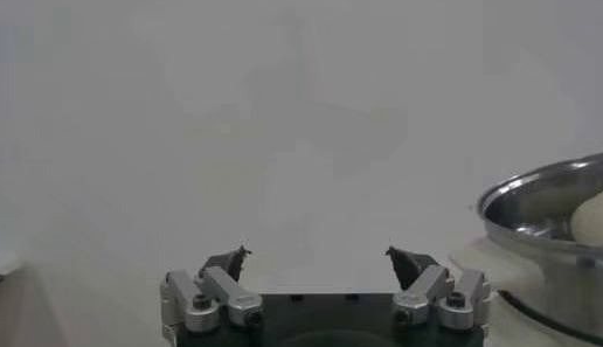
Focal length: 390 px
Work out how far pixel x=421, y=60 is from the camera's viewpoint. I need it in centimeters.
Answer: about 63 cm
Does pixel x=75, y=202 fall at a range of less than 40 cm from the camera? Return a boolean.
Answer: false
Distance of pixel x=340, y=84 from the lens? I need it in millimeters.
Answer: about 625 mm
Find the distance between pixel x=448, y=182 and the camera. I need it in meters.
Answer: about 0.67 m
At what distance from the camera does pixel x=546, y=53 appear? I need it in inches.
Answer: about 25 in
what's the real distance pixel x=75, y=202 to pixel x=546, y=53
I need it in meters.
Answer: about 0.82 m
